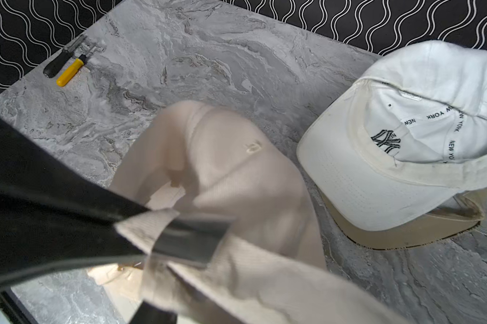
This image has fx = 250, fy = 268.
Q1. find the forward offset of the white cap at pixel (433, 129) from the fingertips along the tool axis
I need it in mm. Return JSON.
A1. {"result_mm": 233}

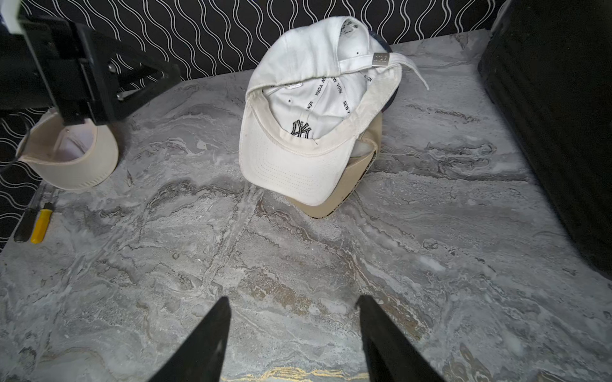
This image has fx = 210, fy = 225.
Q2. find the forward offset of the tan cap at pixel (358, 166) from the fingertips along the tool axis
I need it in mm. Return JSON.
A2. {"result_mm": 225}

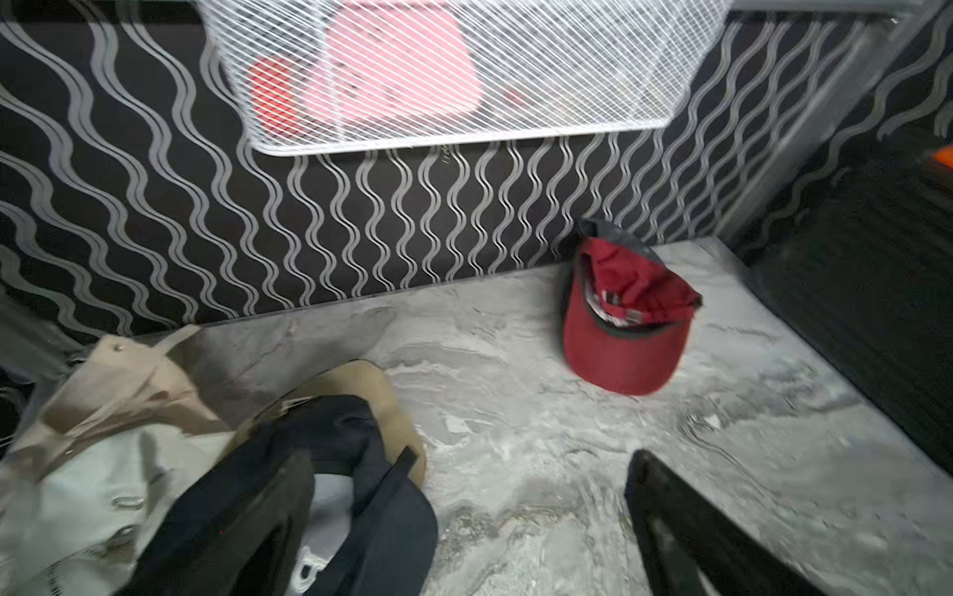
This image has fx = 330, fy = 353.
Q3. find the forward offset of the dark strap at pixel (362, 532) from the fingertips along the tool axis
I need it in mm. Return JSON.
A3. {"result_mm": 89}

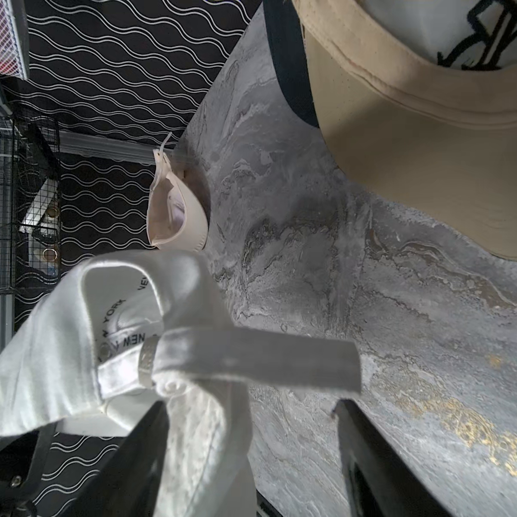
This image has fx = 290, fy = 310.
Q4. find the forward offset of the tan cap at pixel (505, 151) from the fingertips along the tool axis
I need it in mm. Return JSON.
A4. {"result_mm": 100}

